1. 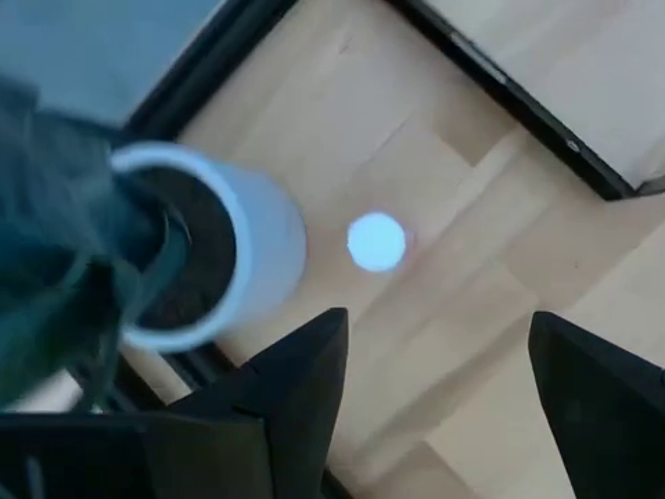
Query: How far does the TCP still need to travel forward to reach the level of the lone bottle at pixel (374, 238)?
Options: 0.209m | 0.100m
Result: 0.100m
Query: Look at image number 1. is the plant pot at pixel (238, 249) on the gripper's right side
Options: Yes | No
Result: No
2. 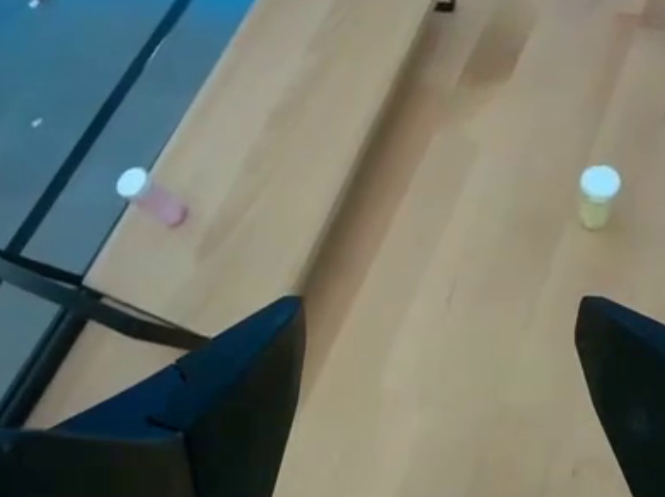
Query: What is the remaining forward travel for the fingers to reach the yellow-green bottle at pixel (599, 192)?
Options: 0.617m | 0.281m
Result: 0.281m
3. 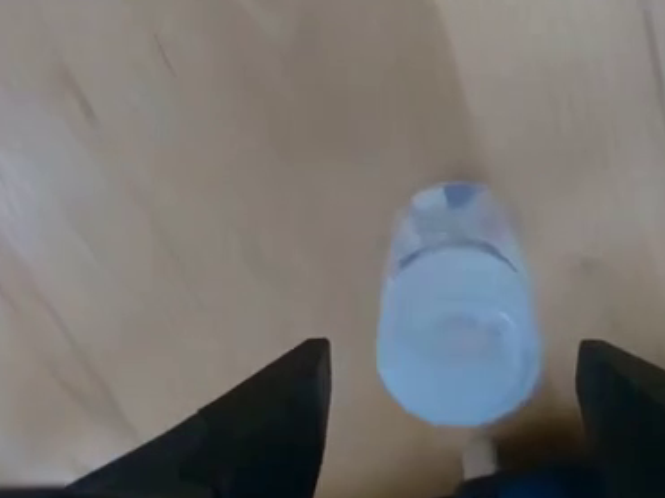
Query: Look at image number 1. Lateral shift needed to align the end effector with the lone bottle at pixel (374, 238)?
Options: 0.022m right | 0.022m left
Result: 0.022m left
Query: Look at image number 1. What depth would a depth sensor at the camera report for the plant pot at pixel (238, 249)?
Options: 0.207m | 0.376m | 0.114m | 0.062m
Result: 0.207m
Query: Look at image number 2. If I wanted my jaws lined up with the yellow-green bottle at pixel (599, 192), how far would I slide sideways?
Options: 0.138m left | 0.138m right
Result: 0.138m right
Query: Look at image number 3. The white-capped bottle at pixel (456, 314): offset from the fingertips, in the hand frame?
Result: 0.001m left, 0.010m up, 0.001m back.
